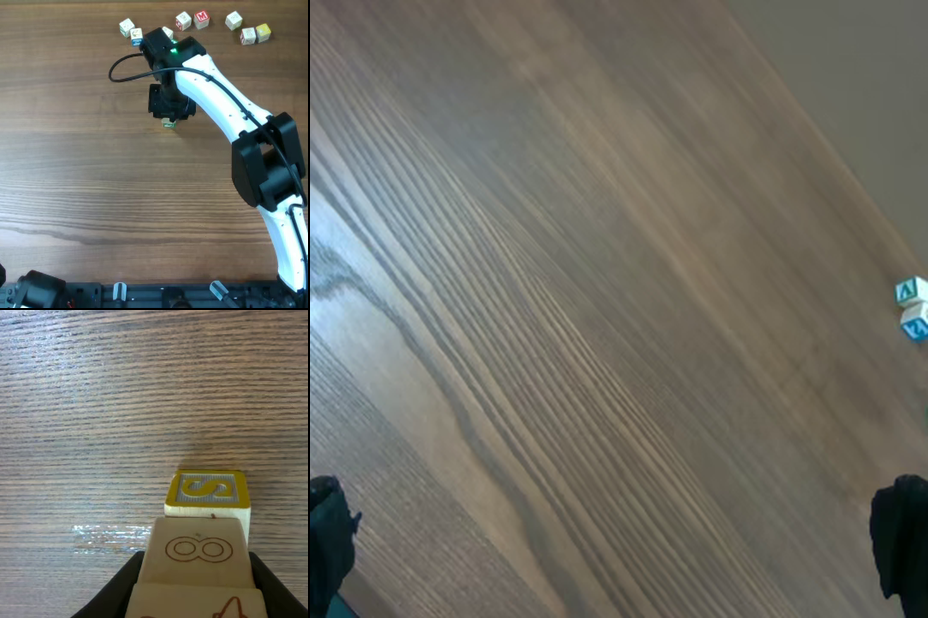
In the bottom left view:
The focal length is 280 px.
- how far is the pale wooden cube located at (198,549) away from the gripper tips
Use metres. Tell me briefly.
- 0.017 meters.
